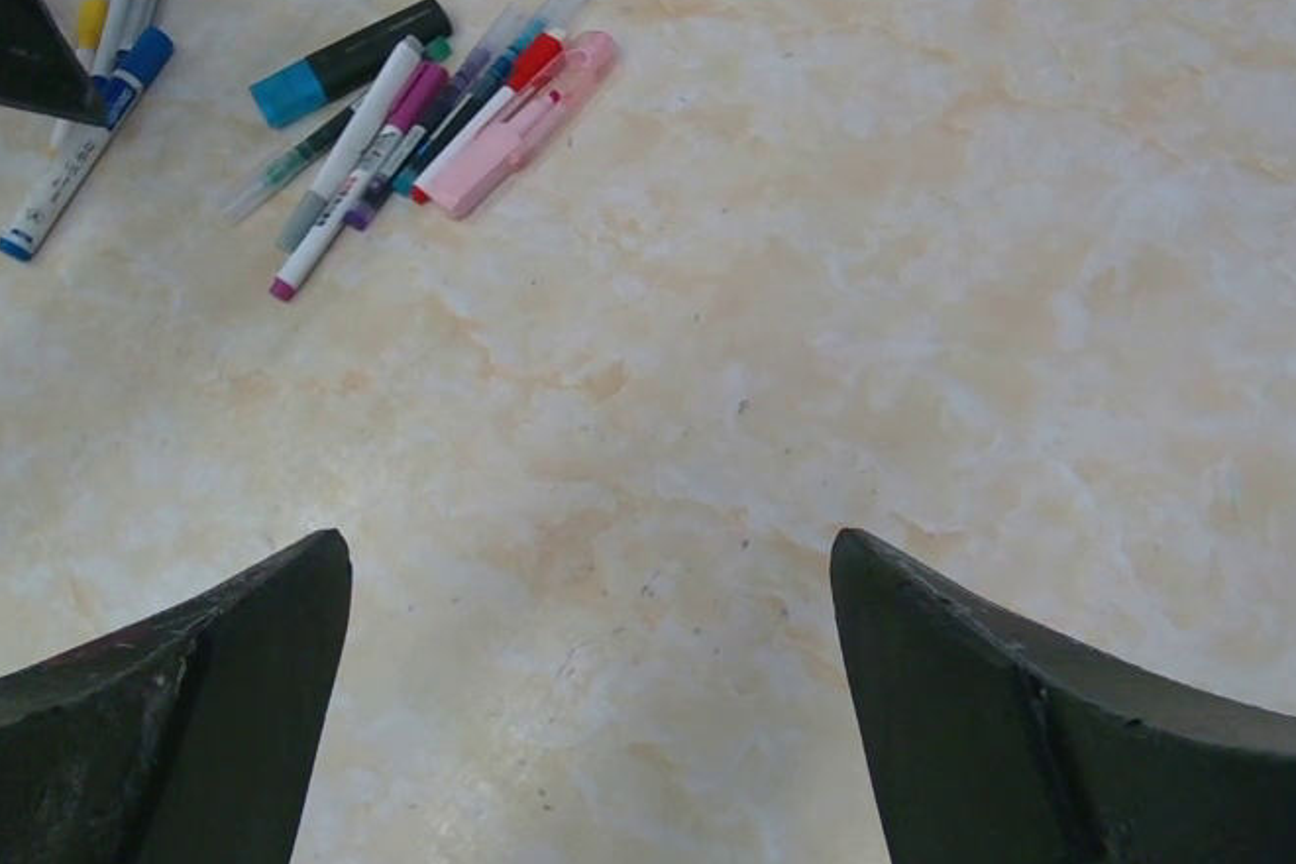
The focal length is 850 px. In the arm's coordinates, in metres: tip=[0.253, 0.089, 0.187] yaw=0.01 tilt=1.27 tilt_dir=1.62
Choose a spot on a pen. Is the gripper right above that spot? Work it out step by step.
Pen: pixel (395, 73)
Going straight down, the gripper lands at: (660, 673)
Error right in the image ≈ -0.121 m
Error up in the image ≈ 0.278 m
Image right, in the arm's axes = (cos(yaw), sin(yaw)) = (cos(0.01), sin(0.01)) = (1.000, 0.010)
Image up, in the arm's axes = (-sin(yaw), cos(yaw)) = (-0.010, 1.000)
Move = error right × image right + error up × image up = -0.121 × (1.000, 0.010) + 0.278 × (-0.010, 1.000) = (-0.124, 0.277) m
Target = tip + move = (0.253, 0.089) + (-0.124, 0.277) = (0.129, 0.366) m
Length of the move = √((-0.124)² + 0.277²) = 0.303 m
Lined up (within 0.02 m)? 0.303 ≥ 0.02, so no
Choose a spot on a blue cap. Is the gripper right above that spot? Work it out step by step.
Blue cap: pixel (285, 93)
Going straight down, the gripper lands at: (660, 673)
Error right in the image ≈ -0.178 m
Error up in the image ≈ 0.277 m
Image right, in the arm's axes = (cos(yaw), sin(yaw)) = (cos(0.01), sin(0.01)) = (1.000, 0.010)
Image up, in the arm's axes = (-sin(yaw), cos(yaw)) = (-0.010, 1.000)
Move = error right × image right + error up × image up = -0.178 × (1.000, 0.010) + 0.277 × (-0.010, 1.000) = (-0.181, 0.275) m
Target = tip + move = (0.253, 0.089) + (-0.181, 0.275) = (0.072, 0.364) m
Length of the move = √((-0.181)² + 0.275²) = 0.329 m
Lined up (within 0.02 m)? 0.329 ≥ 0.02, so no
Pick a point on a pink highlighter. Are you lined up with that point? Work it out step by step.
Pink highlighter: pixel (523, 126)
Going straight down, the gripper lands at: (660, 673)
Error right in the image ≈ -0.058 m
Error up in the image ≈ 0.246 m
Image right, in the arm's axes = (cos(yaw), sin(yaw)) = (cos(0.01), sin(0.01)) = (1.000, 0.010)
Image up, in the arm's axes = (-sin(yaw), cos(yaw)) = (-0.010, 1.000)
Move = error right × image right + error up × image up = -0.058 × (1.000, 0.010) + 0.246 × (-0.010, 1.000) = (-0.060, 0.245) m
Target = tip + move = (0.253, 0.089) + (-0.060, 0.245) = (0.193, 0.334) m
Length of the move = √((-0.060)² + 0.245²) = 0.252 m
Lined up (within 0.02 m)? 0.252 ≥ 0.02, so no
